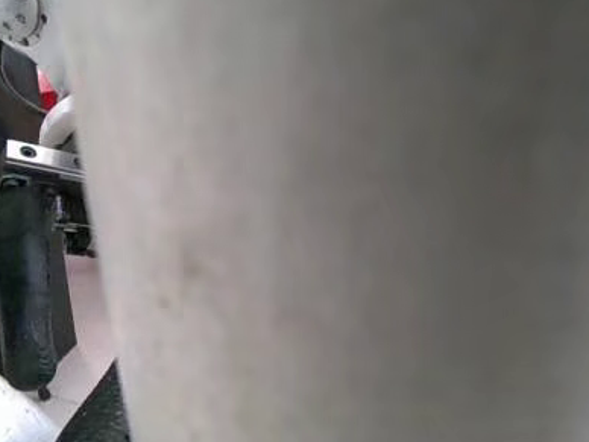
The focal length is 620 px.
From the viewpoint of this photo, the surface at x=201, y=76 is 4.5 centimeters away.
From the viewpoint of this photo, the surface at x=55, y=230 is 23.5 centimeters away.
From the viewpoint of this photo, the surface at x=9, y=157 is 21.4 centimeters away.
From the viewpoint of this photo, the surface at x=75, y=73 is 5.3 centimeters away.
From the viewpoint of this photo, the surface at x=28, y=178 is 22.1 centimeters away.
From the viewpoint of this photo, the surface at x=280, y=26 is 4.3 centimeters away.
